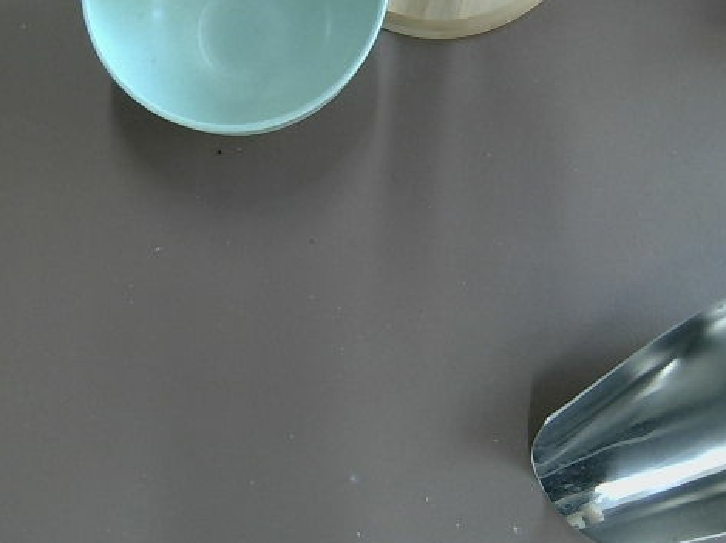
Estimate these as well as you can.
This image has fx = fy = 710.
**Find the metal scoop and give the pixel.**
column 689, row 429

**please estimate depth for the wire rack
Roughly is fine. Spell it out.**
wire rack not visible

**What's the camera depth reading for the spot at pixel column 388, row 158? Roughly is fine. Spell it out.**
fourteen inches

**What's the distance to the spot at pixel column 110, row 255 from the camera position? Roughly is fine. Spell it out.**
fourteen inches

